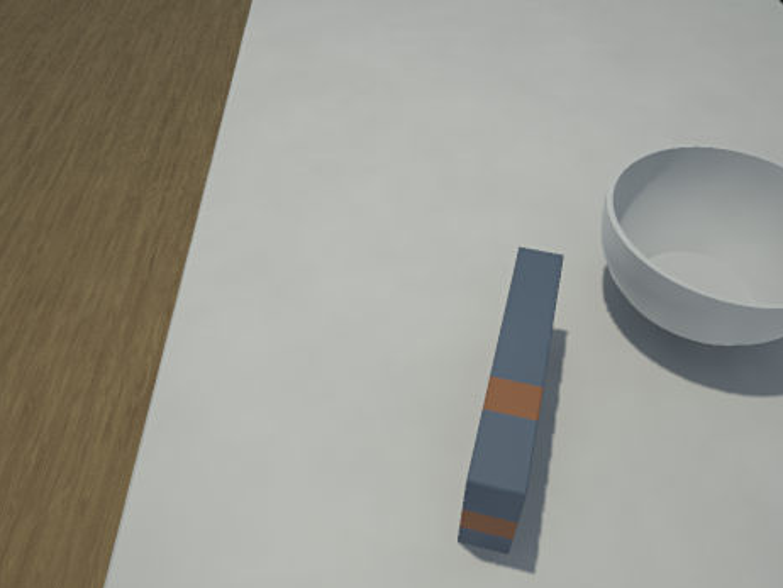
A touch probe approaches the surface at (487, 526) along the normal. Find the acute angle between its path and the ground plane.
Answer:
Around 0°.
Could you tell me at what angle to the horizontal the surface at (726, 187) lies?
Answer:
Around 75°.
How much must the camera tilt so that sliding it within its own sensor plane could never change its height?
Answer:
Around 43°.
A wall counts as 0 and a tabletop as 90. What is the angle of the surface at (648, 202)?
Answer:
Around 26°.
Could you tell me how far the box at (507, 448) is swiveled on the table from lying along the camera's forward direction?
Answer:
Around 17°.
